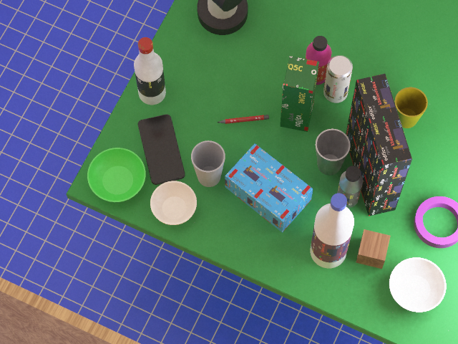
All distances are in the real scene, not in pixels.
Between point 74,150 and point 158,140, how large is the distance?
2.473ft

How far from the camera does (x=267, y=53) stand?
112.94 inches

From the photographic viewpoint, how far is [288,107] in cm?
270.1

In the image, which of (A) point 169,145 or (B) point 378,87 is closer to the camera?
(B) point 378,87

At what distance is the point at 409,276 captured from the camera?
2673 millimetres

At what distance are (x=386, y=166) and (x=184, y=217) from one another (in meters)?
0.477

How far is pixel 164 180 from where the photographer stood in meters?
2.750

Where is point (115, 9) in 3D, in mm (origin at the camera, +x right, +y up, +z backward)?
(-319, 457, -3647)

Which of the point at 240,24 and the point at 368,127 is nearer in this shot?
the point at 368,127

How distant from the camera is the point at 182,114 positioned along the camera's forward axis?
2.816 meters

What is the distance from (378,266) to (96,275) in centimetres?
94.8

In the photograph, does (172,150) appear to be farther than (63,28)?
No

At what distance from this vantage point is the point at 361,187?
2669mm

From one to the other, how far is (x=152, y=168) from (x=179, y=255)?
659 millimetres

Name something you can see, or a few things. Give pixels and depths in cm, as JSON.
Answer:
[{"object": "phone", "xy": [161, 149], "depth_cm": 277.7}, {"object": "cube", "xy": [373, 249], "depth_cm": 264.2}]

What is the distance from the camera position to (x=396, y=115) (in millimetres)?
2498

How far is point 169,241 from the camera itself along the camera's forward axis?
2.714 metres

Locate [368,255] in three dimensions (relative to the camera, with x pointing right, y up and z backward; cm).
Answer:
(28.3, -17.0, -263.7)
